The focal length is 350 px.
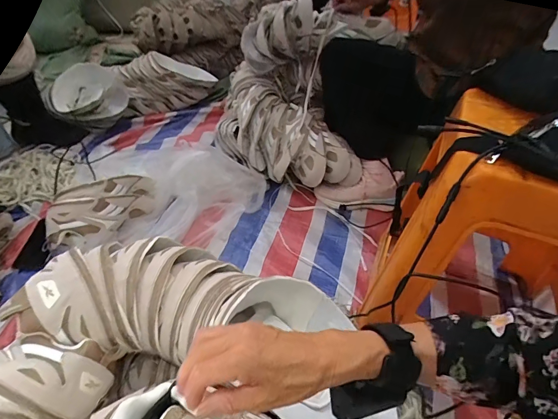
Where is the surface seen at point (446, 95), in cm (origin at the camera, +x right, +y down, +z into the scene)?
(37.9, -25.8, 79.8)

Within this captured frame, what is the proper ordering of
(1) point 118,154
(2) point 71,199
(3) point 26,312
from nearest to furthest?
1. (3) point 26,312
2. (2) point 71,199
3. (1) point 118,154

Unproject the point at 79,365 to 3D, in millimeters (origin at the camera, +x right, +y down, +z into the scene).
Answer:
(-247, 193, 437)

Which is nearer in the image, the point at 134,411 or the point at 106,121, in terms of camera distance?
the point at 134,411

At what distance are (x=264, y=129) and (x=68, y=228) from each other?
21.47 inches

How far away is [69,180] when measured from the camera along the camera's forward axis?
1.027m

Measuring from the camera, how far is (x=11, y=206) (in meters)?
0.941

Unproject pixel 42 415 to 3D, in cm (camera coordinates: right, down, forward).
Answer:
(-27.1, 23.6, 40.3)

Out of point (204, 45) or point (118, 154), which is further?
point (204, 45)

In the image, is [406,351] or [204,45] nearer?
[406,351]

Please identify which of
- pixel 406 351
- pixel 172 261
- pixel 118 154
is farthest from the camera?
pixel 118 154

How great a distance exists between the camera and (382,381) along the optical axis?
300 millimetres

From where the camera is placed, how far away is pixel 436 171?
1.755 feet

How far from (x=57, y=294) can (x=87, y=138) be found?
848 millimetres

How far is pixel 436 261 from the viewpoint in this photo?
1.823 feet

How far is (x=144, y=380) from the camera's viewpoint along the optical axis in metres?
0.548

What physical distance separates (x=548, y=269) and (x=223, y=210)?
30.51 inches

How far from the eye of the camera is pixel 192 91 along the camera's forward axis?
1252mm

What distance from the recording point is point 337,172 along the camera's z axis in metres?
0.997

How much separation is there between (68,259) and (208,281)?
0.654 feet

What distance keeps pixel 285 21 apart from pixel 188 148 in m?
0.409

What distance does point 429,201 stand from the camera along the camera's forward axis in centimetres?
52.7

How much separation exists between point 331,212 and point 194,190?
39.9cm
